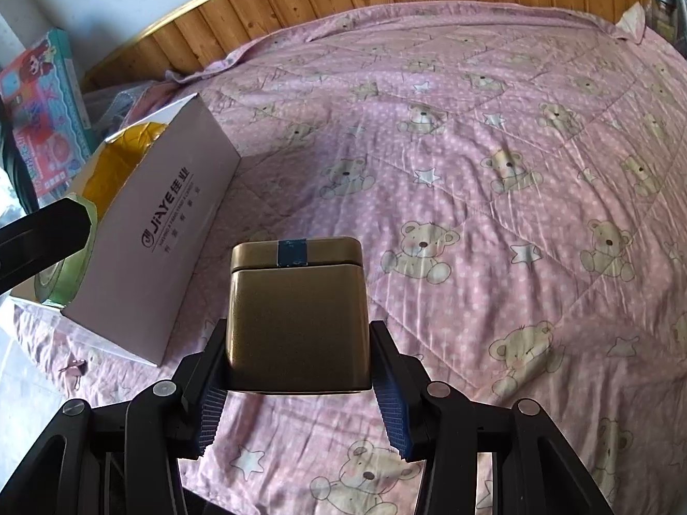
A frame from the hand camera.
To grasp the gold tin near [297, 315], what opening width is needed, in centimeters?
About 4.5 centimeters across.

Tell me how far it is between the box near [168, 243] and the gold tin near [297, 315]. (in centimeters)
25.3 centimeters

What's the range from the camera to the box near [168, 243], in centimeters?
31.1 centimeters from the camera.

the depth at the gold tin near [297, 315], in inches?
It's 3.9 inches away.

